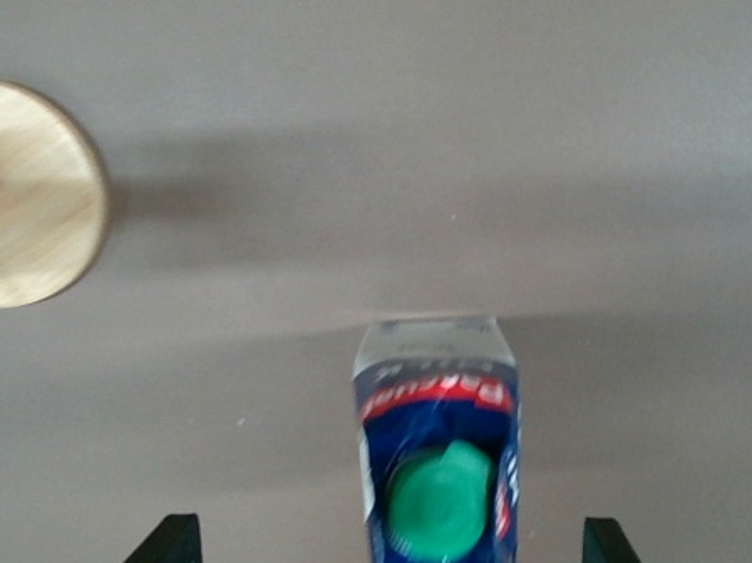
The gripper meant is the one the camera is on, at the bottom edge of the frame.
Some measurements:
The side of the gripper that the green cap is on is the right.
